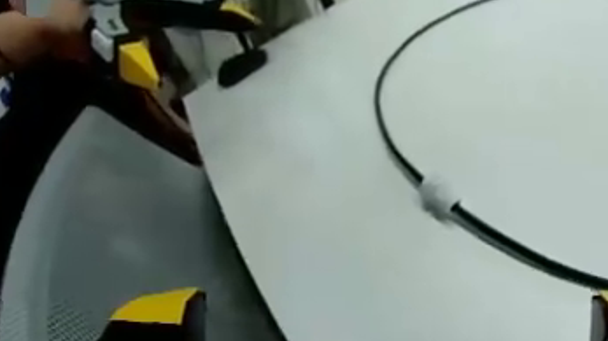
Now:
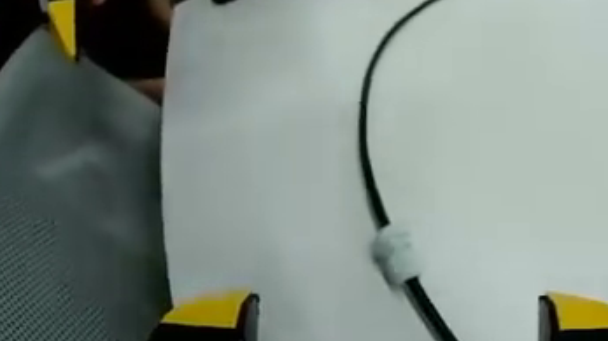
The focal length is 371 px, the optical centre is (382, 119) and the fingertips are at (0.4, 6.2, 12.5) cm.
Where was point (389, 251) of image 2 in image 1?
[433, 190]
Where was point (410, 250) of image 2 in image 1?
[447, 185]
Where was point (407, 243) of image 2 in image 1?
[443, 181]
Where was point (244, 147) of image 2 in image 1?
[292, 173]
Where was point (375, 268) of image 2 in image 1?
[426, 213]
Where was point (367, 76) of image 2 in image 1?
[376, 100]
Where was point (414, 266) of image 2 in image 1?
[453, 195]
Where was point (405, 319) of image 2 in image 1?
[458, 237]
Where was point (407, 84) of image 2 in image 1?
[408, 99]
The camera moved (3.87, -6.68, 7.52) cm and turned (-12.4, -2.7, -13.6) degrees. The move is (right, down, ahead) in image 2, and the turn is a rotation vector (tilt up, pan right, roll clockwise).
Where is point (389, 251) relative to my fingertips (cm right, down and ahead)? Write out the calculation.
Match in image 1: (433, 190)
Lens distortion: small
With the camera's turn undone = (433, 190) rotated by (12.4, 2.7, 13.6) degrees = (441, 122)
Disparity in y = 122 - 251 = -129 px
Pixels from centre = 122 - 119 = 3 px
Depth = (focal length · move down - pixels from centre · move ahead) / disparity = (371 · (-6.68) - 3 · 7.52) / (-129) = (-2478.28 - 22.56) / (-129) = -2500.84 / (-129) = 19.4 cm
Right of the camera ≈ 0.4 cm
Down from the camera ≈ 7.2 cm
From the fingertips = (right, down, depth) - fingertips = (0.4, 7.2, 19.4) - (0.4, 6.2, 12.5) = (0.0, 1.0, 6.9) cm
Would closing now pinch that exact spot? no
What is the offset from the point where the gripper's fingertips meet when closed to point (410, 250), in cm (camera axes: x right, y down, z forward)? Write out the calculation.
Match in image 1: (447, 185)
Lens distortion: small
With the camera's turn undone = (447, 185) rotated by (12.4, 2.7, 13.6) degrees = (456, 120)
Disparity in y = 120 - 250 = -130 px
Pixels from centre = 120 - 119 = 1 px
Depth = (focal length · move down - pixels from centre · move ahead) / disparity = (371 · (-6.68) - 1 · 7.52) / (-130) = (-2478.28 - 7.52) / (-130) = -2485.8 / (-130) = 19.1 cm
Right of the camera ≈ 1.5 cm
Down from the camera ≈ 7.1 cm
From the fingertips = (right, down, depth) - fingertips = (1.5, 7.1, 19.1) - (0.4, 6.2, 12.5) = (1.1, 0.9, 6.6) cm
Would closing now pinch that exact spot? no
